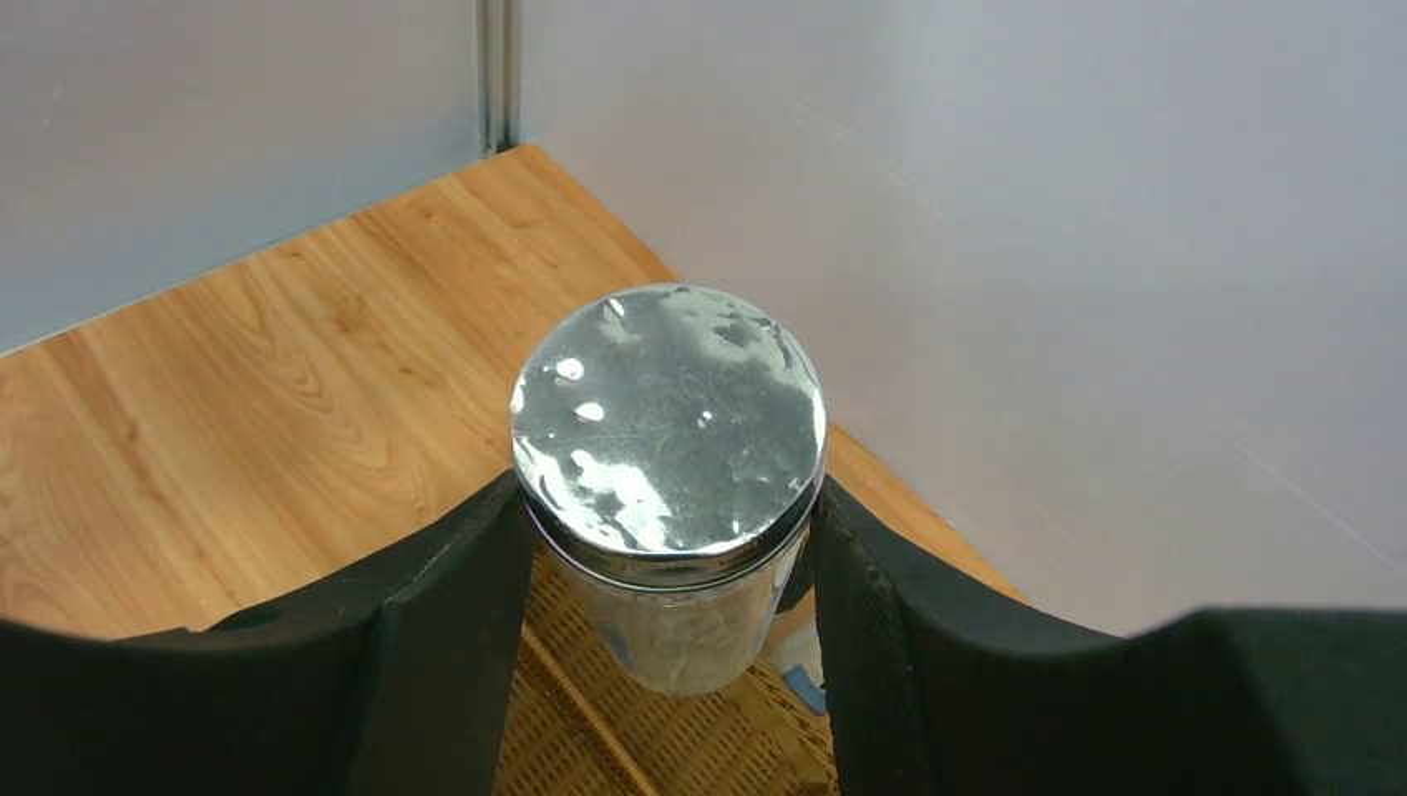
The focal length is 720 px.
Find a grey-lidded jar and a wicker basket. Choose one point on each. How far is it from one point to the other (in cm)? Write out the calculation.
Grey-lidded jar: pixel (666, 407), depth ≈ 12.3 cm
Wicker basket: pixel (603, 737), depth ≈ 44.8 cm
Gap across the image ≈ 22.1 cm
Depth gap = 44.8 − 12.3 = 32.5 cm
Total distance = √(gap across the image² + depth gap²) = √(22.1² + 32.5²) = 39.3 cm
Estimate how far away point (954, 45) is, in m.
0.41
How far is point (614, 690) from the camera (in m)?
0.48
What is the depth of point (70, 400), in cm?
51.4
